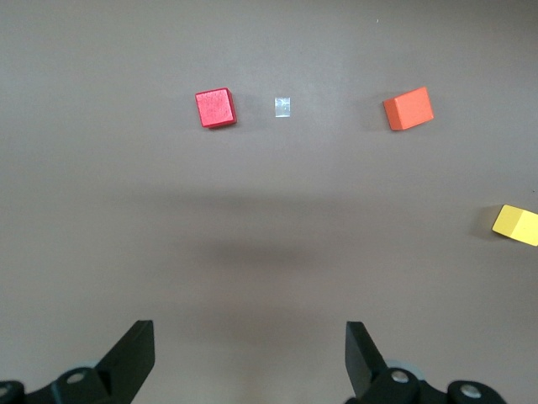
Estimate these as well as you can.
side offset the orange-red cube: right by 21.6 centimetres
